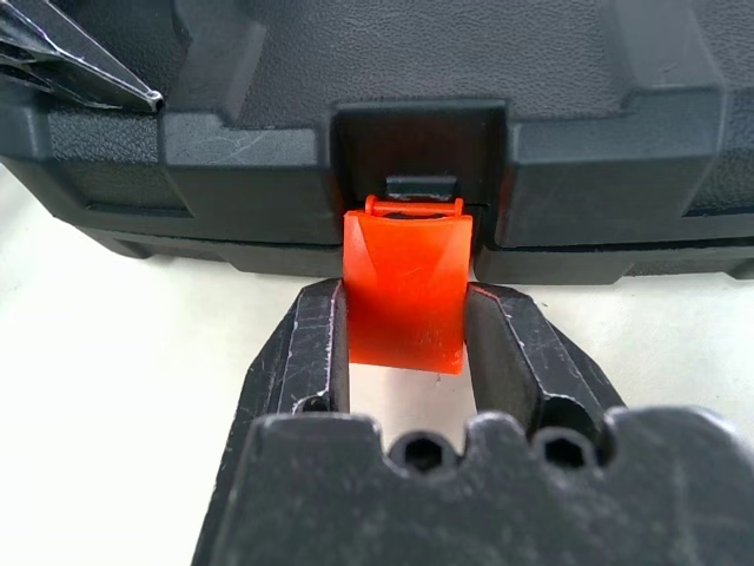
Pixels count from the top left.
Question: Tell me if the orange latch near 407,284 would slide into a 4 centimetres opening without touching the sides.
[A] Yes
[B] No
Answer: A

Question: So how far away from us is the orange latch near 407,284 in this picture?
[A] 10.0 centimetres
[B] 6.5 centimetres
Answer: A

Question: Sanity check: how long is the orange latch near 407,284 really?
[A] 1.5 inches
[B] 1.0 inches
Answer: A

